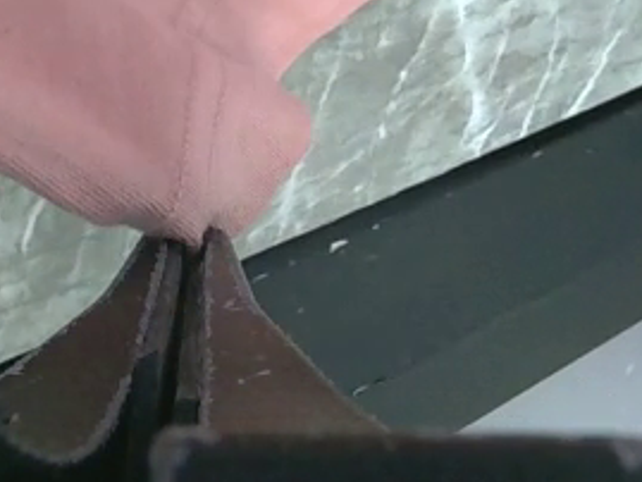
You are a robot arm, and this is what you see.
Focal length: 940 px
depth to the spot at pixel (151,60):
7 in
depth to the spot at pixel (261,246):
10 in
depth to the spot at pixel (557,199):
13 in
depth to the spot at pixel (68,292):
9 in
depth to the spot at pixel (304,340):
11 in
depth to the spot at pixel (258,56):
8 in
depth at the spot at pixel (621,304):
15 in
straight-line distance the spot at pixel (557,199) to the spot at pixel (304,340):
4 in
